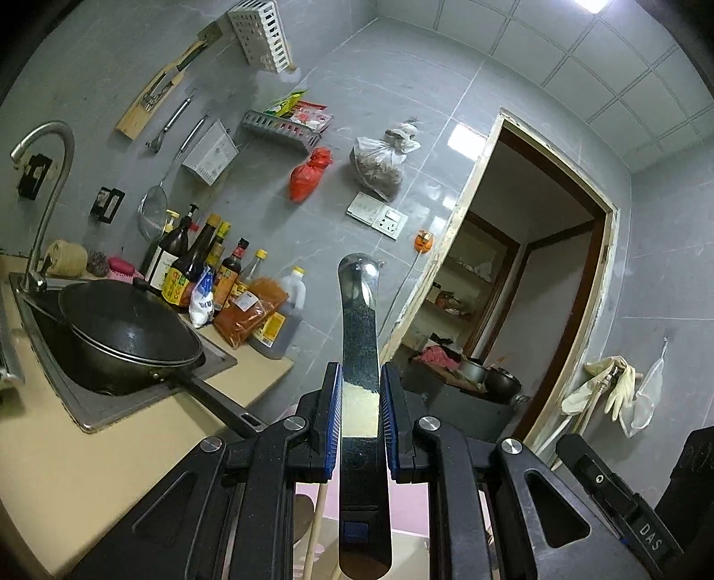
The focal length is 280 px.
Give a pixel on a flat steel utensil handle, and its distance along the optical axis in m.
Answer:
(359,339), 0.130 m

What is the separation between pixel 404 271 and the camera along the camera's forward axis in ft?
2.642

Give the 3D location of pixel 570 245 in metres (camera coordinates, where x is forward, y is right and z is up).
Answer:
(1.332, 1.351, 0.357)

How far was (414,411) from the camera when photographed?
88mm

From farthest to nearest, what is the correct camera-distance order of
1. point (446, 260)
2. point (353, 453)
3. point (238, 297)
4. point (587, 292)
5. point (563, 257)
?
1. point (446, 260)
2. point (563, 257)
3. point (587, 292)
4. point (238, 297)
5. point (353, 453)

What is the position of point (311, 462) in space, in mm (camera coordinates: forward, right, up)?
(66, -13, -45)

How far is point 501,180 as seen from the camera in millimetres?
1577

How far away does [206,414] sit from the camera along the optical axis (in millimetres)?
324

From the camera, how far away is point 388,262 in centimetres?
80.3

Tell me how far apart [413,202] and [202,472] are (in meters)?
0.857

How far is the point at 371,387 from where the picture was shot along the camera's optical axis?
0.366 ft

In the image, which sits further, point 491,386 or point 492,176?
point 492,176

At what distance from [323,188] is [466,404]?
43.55 inches

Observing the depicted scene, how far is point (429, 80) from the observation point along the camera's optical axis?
813 mm

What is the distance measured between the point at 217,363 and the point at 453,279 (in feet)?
6.549

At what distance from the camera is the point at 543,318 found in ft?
4.464

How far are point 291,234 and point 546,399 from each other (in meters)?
1.125

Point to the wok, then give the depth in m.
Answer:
[130,333], 0.296 m

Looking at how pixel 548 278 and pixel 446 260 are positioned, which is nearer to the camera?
pixel 548 278
